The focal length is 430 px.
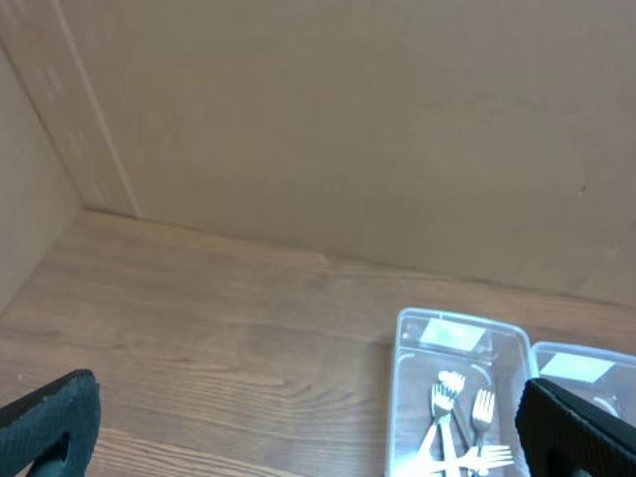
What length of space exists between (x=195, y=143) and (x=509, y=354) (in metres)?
0.58

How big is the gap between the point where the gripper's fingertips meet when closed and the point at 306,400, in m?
0.58

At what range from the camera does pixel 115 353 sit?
65.8 cm

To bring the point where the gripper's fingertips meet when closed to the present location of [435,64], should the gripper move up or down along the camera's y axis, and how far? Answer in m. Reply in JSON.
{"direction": "up", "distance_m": 0.239}

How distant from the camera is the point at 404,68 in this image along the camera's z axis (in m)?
0.52

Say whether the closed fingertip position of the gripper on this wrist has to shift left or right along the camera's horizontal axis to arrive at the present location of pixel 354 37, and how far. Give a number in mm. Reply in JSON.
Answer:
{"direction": "right", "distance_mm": 45}

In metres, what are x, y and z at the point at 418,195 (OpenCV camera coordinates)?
(0.154, -0.066, 0.669)

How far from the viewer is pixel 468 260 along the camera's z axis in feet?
2.50

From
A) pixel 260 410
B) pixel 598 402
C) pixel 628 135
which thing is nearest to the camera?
pixel 628 135

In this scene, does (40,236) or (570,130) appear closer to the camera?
(570,130)

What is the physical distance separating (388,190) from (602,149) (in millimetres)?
283

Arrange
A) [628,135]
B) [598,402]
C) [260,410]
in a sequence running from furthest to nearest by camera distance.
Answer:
[598,402], [260,410], [628,135]

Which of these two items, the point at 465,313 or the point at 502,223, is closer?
the point at 502,223

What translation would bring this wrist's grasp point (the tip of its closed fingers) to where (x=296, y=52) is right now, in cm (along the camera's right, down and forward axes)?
(-2.5, -26.2, 43.2)

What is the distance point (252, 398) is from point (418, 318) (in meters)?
0.27

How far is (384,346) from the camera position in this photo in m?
0.70

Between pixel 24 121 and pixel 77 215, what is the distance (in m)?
0.22

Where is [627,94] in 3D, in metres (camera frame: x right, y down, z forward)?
(0.355, -0.165, 0.494)

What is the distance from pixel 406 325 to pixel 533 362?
17.7cm

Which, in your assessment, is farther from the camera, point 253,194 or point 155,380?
point 253,194

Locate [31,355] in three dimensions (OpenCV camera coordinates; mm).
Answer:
(-439, 179, 645)

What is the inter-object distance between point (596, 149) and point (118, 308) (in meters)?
0.74

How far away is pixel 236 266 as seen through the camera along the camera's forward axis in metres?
0.78

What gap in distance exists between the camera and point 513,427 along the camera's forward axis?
62.8 centimetres

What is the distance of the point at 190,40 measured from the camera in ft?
1.77

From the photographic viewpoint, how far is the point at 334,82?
54.9cm

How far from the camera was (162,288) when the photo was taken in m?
0.74
